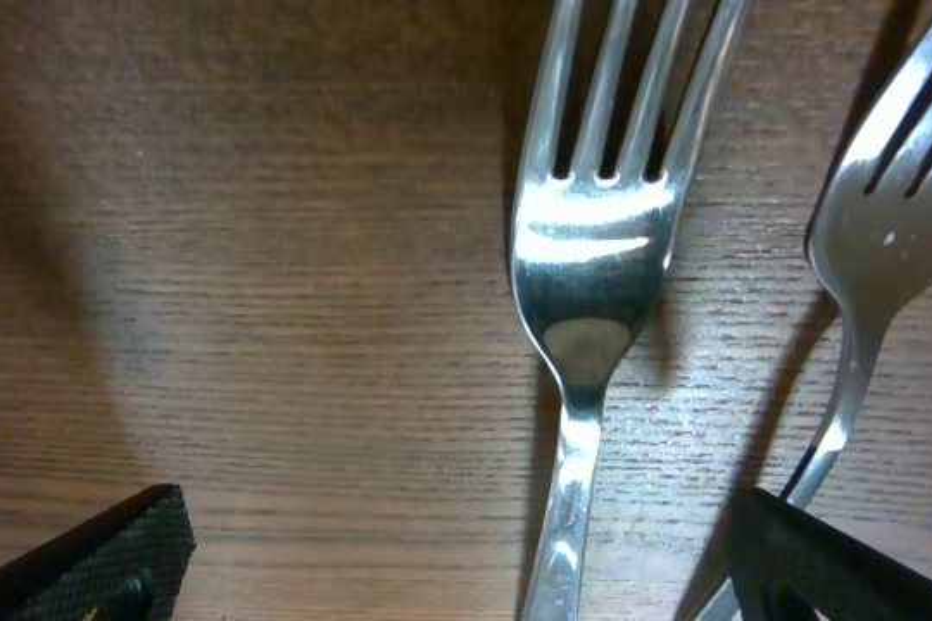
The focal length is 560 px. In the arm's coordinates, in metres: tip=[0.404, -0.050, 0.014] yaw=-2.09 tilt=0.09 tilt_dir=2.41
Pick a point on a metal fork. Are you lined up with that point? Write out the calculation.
Metal fork: at (596, 223)
Where the gripper would land: (452, 423)
Error right in the image ~ 0.022 m
Error up in the image ~ 0.046 m
Image right, in the arm's axes = (cos(yaw), sin(yaw)) = (cos(-2.09), sin(-2.09)) = (-0.496, -0.868)
Image up, in the arm's axes = (-sin(yaw), cos(yaw)) = (0.868, -0.496)
Move = error right * image right + error up * image up = 0.022 * (-0.496, -0.868) + 0.046 * (0.868, -0.496) = (0.029, -0.042) m
New position = tip + move = (0.404, -0.050) + (0.029, -0.042) = (0.433, -0.092) m
Length of the move = sqrt(0.029**2 + (-0.042)**2) = 0.051 m
Lined up (within 0.02 m)? 0.051 >= 0.02, so no
